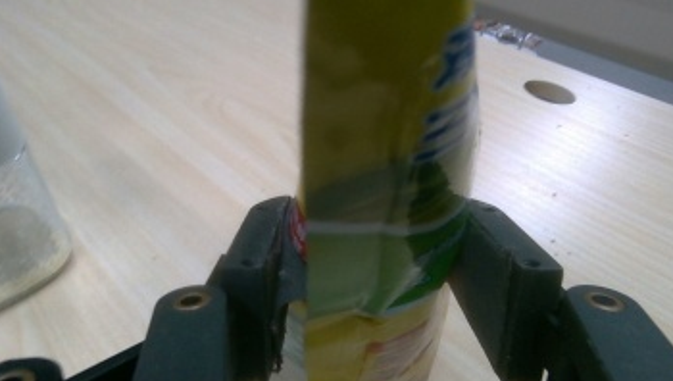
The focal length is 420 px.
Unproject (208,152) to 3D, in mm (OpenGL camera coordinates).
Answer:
(-87, 26, -285)

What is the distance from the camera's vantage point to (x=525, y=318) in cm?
7.2

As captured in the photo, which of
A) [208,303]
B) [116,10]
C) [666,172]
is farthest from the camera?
[116,10]

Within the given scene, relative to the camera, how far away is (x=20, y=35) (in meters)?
0.394

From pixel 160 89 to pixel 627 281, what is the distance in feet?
1.162

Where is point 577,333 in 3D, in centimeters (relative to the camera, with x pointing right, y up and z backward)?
(3.6, -2.1, -6.2)

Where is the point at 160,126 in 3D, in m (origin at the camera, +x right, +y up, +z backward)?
(-0.129, 0.047, -0.304)

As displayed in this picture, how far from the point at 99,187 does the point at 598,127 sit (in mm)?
394

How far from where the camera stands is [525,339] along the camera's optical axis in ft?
0.241

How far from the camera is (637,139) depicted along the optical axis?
357 mm

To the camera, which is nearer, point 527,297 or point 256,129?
point 527,297

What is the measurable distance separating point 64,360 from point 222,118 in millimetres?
196

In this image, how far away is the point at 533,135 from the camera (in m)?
0.344

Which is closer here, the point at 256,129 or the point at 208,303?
the point at 208,303

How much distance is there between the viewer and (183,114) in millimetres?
319

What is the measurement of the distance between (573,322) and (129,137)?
296 mm

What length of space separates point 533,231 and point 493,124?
12.4 centimetres

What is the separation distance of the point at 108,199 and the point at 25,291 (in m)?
0.069

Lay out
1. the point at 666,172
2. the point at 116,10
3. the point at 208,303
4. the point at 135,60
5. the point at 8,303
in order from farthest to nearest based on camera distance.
the point at 116,10, the point at 135,60, the point at 666,172, the point at 8,303, the point at 208,303

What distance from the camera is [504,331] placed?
2.93 inches

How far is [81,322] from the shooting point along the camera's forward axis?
7.25 inches

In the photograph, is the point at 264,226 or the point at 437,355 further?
the point at 437,355

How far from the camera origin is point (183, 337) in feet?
0.195
